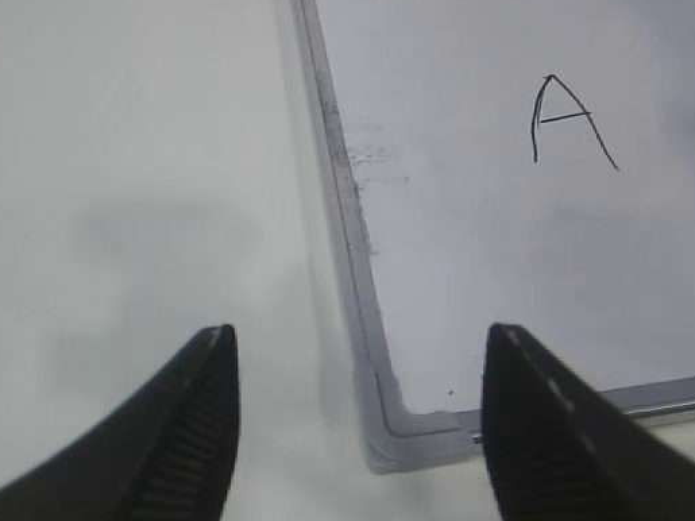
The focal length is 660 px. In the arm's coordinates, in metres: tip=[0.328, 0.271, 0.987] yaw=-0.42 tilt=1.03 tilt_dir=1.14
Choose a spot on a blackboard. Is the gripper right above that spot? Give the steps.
Blackboard: at (338, 185)
Going straight down, the gripper lands: below the image
Error right in the image ≈ -0.005 m
Error up in the image ≈ 0.204 m
Image right, in the arm's axes = (cos(yaw), sin(yaw)) = (cos(-0.42), sin(-0.42)) = (0.913, -0.408)
Image up, in the arm's axes = (-sin(yaw), cos(yaw)) = (0.408, 0.913)
Move = error right × image right + error up × image up = -0.005 × (0.913, -0.408) + 0.204 × (0.408, 0.913) = (0.079, 0.188) m
New position = tip + move = (0.328, 0.271) + (0.079, 0.188) = (0.407, 0.459) m
Length of the move = √(0.079² + 0.188²) = 0.204 m
Lined up (within 0.02 m)? 0.204 ≥ 0.02, so no
